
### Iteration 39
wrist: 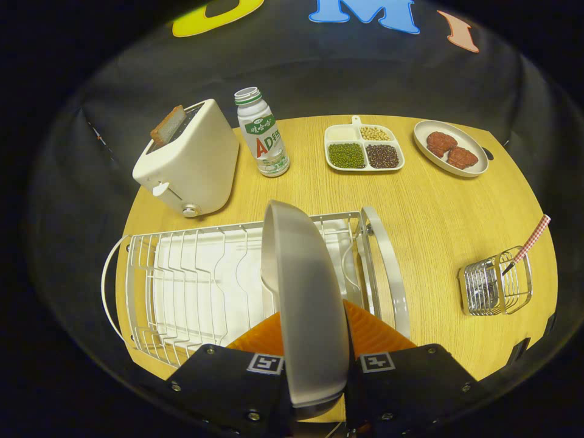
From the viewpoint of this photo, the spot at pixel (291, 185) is 364 millimeters away.

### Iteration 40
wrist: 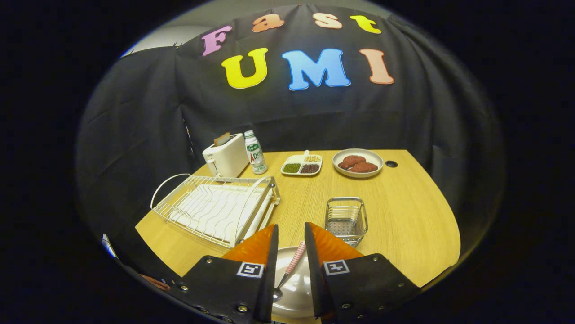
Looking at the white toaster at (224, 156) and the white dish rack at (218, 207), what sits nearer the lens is the white dish rack.
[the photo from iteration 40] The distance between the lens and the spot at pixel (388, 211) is 317 millimeters.
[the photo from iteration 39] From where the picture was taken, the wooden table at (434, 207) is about 287 millimeters away.
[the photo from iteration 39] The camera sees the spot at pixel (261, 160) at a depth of 326 millimeters.
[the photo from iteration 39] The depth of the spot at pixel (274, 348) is 77 millimeters.
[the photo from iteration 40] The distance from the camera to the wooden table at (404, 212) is 294 millimeters.
